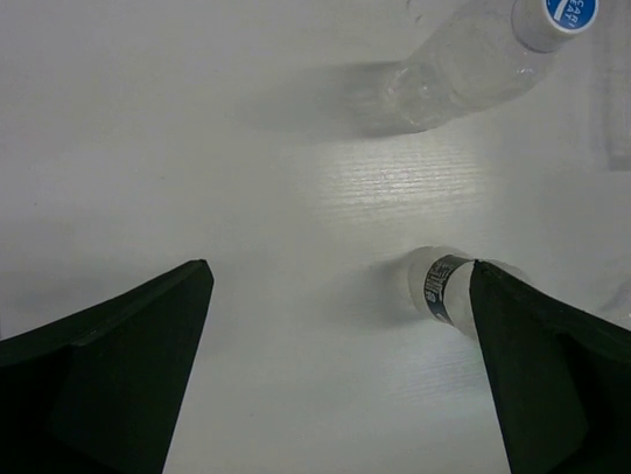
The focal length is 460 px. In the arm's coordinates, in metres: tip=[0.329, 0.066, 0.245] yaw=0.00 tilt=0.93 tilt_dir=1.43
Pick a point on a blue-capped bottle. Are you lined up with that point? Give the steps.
Blue-capped bottle: pixel (493, 50)
Spot straight below the gripper: (294, 252)
Offset right in the image ≈ 0.093 m
Offset up in the image ≈ 0.107 m
Image right, in the arm's axes = (cos(yaw), sin(yaw)) = (cos(0.00), sin(0.00)) = (1.000, 0.000)
Image up, in the arm's axes = (-sin(yaw), cos(yaw)) = (0.000, 1.000)
Move = offset right * image right + offset up * image up = 0.093 * (1.000, 0.000) + 0.107 * (0.000, 1.000) = (0.093, 0.107) m
Target = tip + move = (0.329, 0.066) + (0.093, 0.107) = (0.422, 0.173) m
Length of the move = sqrt(0.093^2 + 0.107^2) = 0.142 m
Lined up (within 0.02 m)? 0.142 >= 0.02, so no
